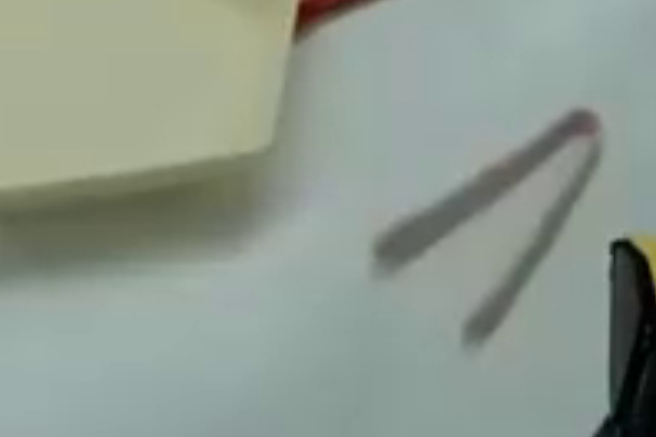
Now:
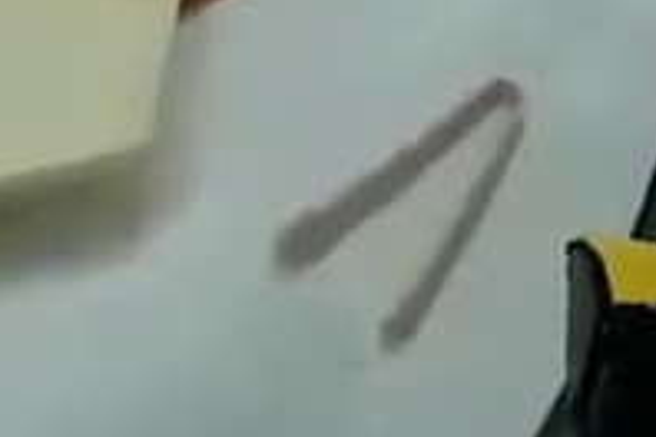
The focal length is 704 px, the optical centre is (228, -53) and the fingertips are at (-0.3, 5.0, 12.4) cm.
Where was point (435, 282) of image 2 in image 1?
[514, 288]
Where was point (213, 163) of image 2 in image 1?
[320, 171]
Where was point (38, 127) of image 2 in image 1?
[161, 131]
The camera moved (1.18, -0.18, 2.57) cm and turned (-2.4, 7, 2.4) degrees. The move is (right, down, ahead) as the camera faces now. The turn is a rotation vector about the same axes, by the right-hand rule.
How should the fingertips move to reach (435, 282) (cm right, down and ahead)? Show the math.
Same point in image 1: (514, 288)
Lens distortion: too large to triangulate
Depth ~ 21.0 cm
Right of the camera ~ 6.9 cm
Down from the camera ~ 11.3 cm
Offset = (right, down, depth) - fingertips = (6.9, 11.3, 21.0) - (-0.3, 5.0, 12.4) = (7.2, 6.3, 8.6) cm
Between the fingers? no
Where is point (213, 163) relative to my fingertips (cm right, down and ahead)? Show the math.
Same point in image 1: (320, 171)
Lens distortion: too large to triangulate
Depth ~ 24.6 cm
Right of the camera ~ -0.5 cm
Down from the camera ~ 7.8 cm
Offset = (right, down, depth) - fingertips = (-0.5, 7.8, 24.6) - (-0.3, 5.0, 12.4) = (-0.2, 2.8, 12.2) cm
Between the fingers? no
